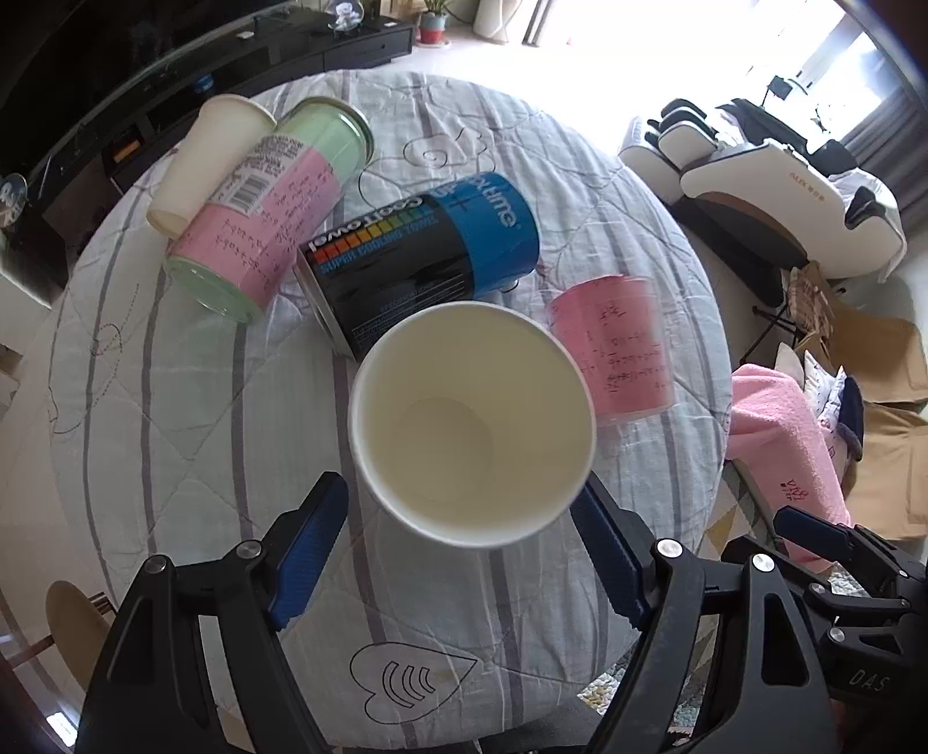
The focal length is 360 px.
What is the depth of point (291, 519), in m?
0.087
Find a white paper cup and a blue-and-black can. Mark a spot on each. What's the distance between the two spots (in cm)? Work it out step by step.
White paper cup: pixel (471, 425), depth ≈ 14.1 cm
Blue-and-black can: pixel (462, 239), depth ≈ 14.8 cm
Gap in the image plane ≈ 7.9 cm
Depth gap = 14.8 - 14.1 = 0.7 cm
Straight-line distance = √(gap in the image plane² + depth gap²) = √(7.9² + 0.7²) = 7.9 cm
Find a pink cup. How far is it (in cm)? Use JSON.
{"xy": [607, 320], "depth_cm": 15.5}
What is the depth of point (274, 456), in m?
0.163
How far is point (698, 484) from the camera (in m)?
0.202
